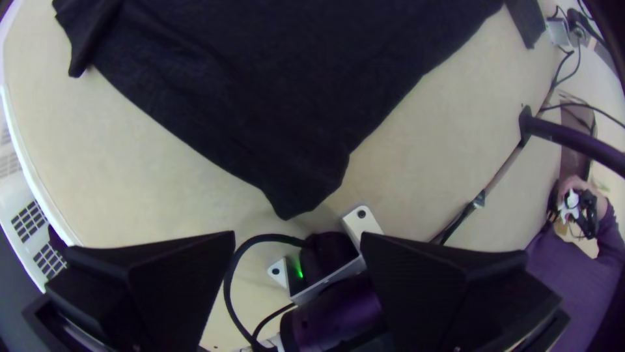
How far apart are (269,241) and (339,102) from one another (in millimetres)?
132

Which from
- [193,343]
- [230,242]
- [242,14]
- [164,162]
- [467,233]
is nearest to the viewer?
[193,343]

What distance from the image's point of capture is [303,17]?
140 mm

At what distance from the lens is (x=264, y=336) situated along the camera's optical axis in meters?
0.254

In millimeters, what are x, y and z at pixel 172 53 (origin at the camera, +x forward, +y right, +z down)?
(134, -95, -97)

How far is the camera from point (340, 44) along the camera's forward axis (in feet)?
0.492

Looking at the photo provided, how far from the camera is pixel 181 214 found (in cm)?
18.2

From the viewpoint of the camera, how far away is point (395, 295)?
0.248ft

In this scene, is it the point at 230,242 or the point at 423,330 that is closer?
the point at 423,330

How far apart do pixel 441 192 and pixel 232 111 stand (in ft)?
0.718

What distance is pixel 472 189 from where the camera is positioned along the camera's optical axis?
0.697ft

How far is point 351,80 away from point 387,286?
146mm

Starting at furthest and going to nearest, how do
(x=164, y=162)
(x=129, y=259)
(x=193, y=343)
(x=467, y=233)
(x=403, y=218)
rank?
(x=467, y=233), (x=403, y=218), (x=164, y=162), (x=193, y=343), (x=129, y=259)

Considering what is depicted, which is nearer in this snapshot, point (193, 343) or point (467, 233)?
point (193, 343)

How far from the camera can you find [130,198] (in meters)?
0.171

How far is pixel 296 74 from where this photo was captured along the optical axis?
0.509 ft

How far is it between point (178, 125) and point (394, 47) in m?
0.189

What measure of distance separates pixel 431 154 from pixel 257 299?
23.9cm

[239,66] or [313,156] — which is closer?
[239,66]

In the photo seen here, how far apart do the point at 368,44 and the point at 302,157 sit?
0.359 feet

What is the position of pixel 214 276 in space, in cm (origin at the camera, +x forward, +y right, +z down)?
(8.7, -3.6, 4.2)

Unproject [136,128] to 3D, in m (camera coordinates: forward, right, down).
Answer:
(0.152, -0.136, -0.044)

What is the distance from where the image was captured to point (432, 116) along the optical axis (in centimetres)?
17.8
